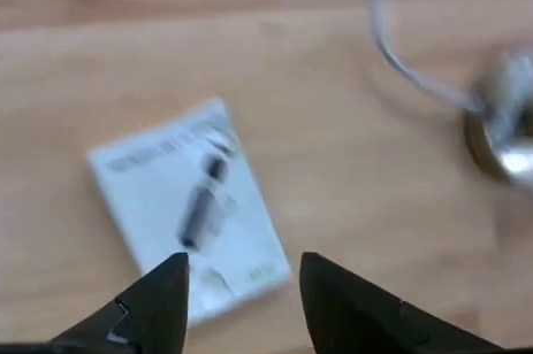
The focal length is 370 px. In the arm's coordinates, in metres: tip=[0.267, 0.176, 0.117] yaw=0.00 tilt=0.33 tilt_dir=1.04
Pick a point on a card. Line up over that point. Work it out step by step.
Card: at (190, 209)
Spot straight below the gripper: (202, 227)
Gap right in the image ≈ -0.007 m
Gap up in the image ≈ 0.011 m
Image right, in the arm's axes = (cos(yaw), sin(yaw)) = (cos(0.00), sin(0.00)) = (1.000, 0.000)
Image up, in the arm's axes = (-sin(yaw), cos(yaw)) = (0.000, 1.000)
Move = gap right × image right + gap up × image up = -0.007 × (1.000, 0.000) + 0.011 × (0.000, 1.000) = (-0.007, 0.011) m
New position = tip + move = (0.267, 0.176) + (-0.007, 0.011) = (0.260, 0.187) m
Length of the move = √((-0.007)² + 0.011²) = 0.013 m
Lined up already (within 0.02 m)? 0.013 < 0.02, so yes
